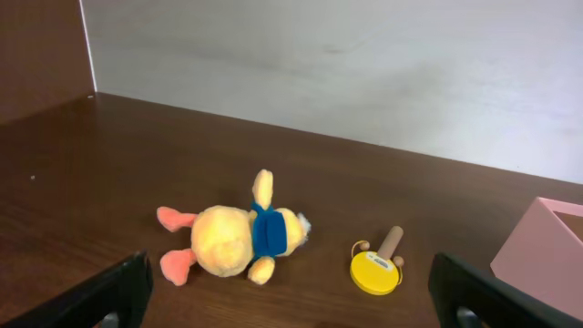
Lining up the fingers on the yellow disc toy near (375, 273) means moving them 8.8cm right and 16.7cm down.
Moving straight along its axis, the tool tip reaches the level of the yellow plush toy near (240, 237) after 14.3cm.
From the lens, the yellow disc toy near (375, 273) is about 31.0cm away.
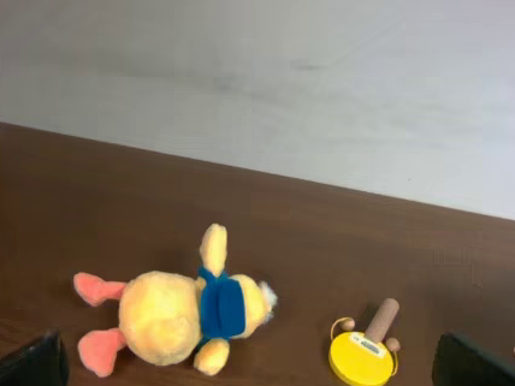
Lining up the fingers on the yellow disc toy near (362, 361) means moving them 8.8cm right and 16.7cm down.
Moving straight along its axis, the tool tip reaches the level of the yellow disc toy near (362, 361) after 15.8cm.
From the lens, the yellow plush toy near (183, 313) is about 27.1cm away.
